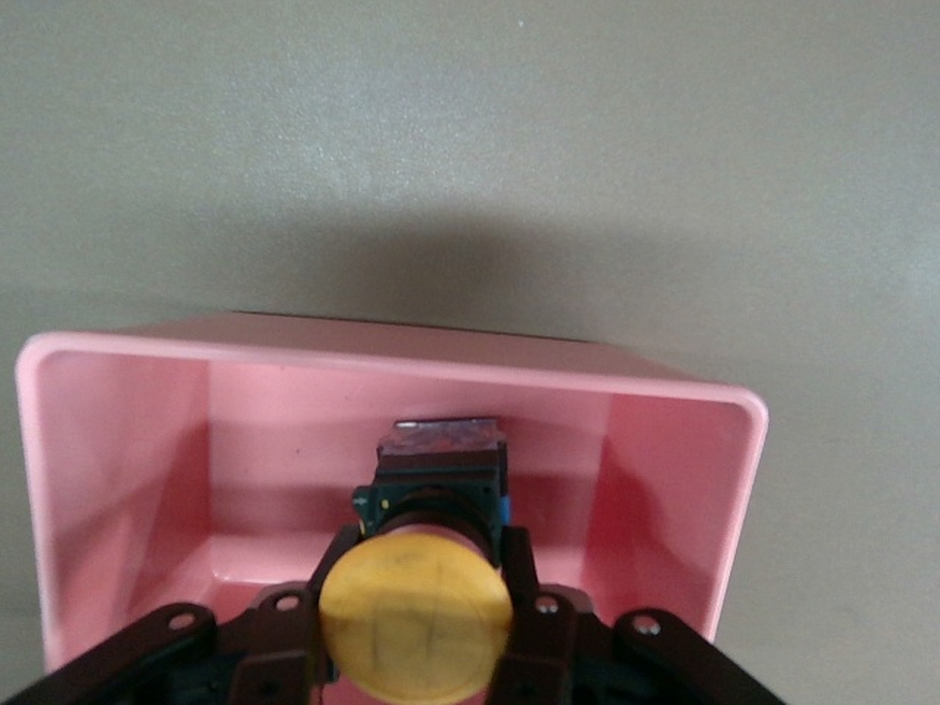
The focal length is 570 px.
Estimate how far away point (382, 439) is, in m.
0.166
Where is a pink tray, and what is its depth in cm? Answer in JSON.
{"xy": [200, 448], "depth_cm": 17.1}
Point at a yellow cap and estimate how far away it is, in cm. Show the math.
Pixel: (416, 610)
Edges: (320, 619), (510, 619)
Span in the image = 510 − 320 = 190 px
Physical span ≈ 3.8 cm
Depth = focal length × physical span / span in the image = 570 × 3.8 / 190 = 11.4 cm
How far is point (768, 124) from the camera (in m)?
0.171
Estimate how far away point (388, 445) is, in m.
0.161
